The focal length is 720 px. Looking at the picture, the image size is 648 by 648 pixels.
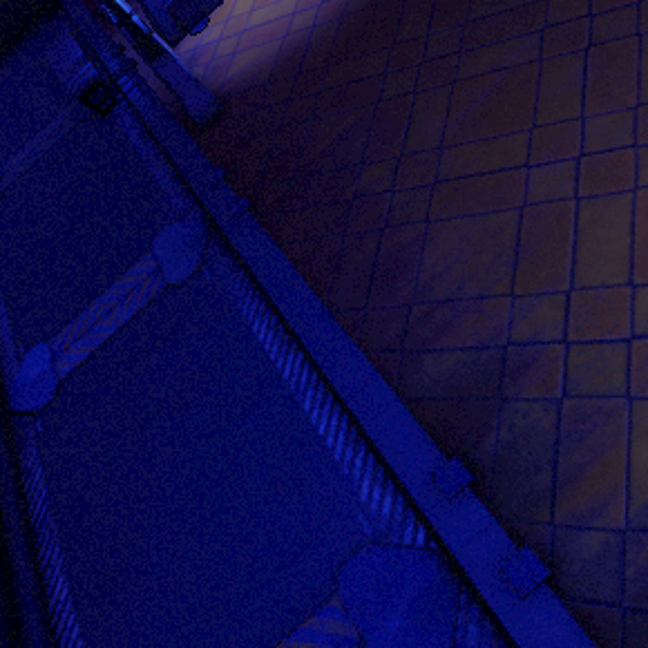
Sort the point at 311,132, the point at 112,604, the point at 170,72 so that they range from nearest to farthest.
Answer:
the point at 112,604 < the point at 311,132 < the point at 170,72

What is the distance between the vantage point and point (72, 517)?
276 inches

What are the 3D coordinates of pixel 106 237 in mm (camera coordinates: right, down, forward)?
(-2813, -1123, 9379)

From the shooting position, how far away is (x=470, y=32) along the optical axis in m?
7.50

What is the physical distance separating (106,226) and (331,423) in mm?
5070

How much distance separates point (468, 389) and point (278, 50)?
19.6 feet

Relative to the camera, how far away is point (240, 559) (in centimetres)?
576

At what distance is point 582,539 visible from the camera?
14.4ft

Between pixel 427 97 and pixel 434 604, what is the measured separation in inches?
194

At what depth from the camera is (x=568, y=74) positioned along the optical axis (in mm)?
6449

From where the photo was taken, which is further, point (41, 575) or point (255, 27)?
point (255, 27)

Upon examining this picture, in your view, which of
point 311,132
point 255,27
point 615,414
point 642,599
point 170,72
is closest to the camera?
point 642,599

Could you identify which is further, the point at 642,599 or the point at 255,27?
the point at 255,27

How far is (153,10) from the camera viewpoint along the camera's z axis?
35.0 ft

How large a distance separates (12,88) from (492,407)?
1263 centimetres

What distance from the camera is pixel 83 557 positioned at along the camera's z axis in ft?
21.9

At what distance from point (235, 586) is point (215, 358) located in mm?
2291

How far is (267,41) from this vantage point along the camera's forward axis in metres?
9.64

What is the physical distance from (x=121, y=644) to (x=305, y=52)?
273 inches

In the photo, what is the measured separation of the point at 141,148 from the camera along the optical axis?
10127 millimetres

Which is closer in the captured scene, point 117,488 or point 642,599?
point 642,599

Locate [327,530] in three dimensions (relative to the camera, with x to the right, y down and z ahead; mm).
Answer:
(35, 1578, 5481)

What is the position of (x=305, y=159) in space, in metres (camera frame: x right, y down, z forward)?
(-0.20, -1.81, 7.85)
